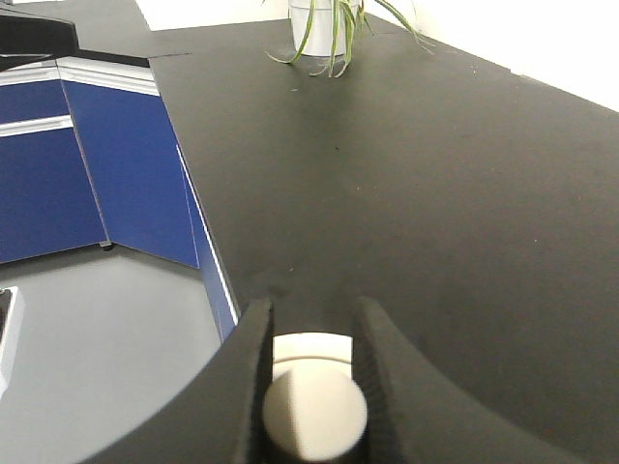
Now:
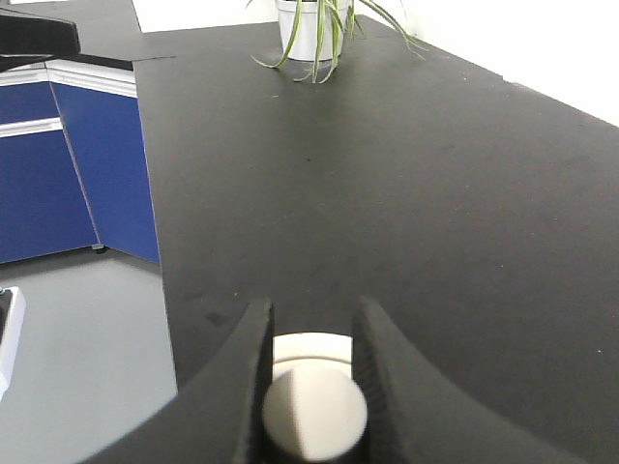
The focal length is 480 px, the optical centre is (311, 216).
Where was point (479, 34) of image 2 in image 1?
[485, 29]
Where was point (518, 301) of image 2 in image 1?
[550, 271]
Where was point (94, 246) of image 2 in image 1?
[102, 244]
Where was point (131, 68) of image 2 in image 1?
[146, 65]
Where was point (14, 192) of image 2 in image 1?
[26, 190]
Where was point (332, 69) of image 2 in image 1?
[346, 63]
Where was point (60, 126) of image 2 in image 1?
[70, 123]
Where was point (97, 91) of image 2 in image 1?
[110, 88]
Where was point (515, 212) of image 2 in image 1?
[536, 193]
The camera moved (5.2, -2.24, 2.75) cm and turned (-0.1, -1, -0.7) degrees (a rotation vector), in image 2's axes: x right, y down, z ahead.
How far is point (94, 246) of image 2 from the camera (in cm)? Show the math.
In image 1: (102, 244)
Lens distortion: small
Without the rotation = (102, 244) rotated by (0.1, 1, 0.7) degrees = (112, 240)
Shift in x = 112 - 94 = 18 px
Pixels from centre = 112 - 311 = -199 px
Depth = (focal length * move right - pixels from centre * move ahead) / shift = (480 * 5.2 - (-199) * 2.75) / 18 = (2496 - (-547.25)) / 18 = 3043.25 / 18 = 169.1 cm
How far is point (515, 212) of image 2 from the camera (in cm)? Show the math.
In image 1: (536, 193)
Lens distortion: small
Without the rotation = (536, 193) rotated by (0.1, 1, 0.7) degrees = (547, 195)
Shift in x = 547 - 515 = 32 px
Pixels from centre = 547 - 311 = 236 px
Depth = (focal length * move right - pixels from centre * move ahead) / shift = (480 * 5.2 - 236 * 2.75) / 32 = (2496 - 649) / 32 = 1847 / 32 = 57.7 cm
